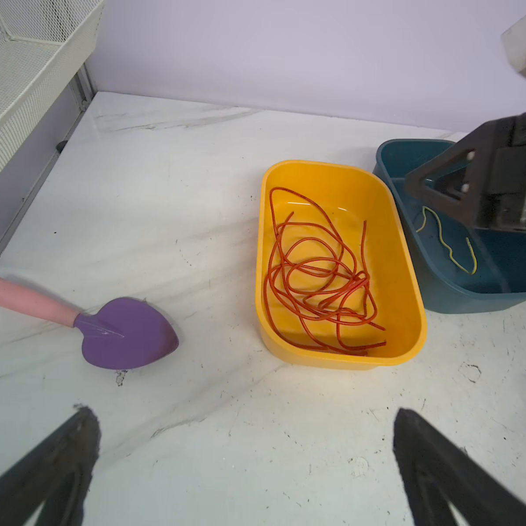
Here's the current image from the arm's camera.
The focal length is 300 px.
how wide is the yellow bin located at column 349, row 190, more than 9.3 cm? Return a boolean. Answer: true
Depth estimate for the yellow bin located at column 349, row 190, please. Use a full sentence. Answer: The camera is separated from the yellow bin located at column 349, row 190 by 40.7 cm.
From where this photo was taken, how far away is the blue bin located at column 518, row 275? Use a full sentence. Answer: The camera depth at the blue bin located at column 518, row 275 is 36.6 cm.
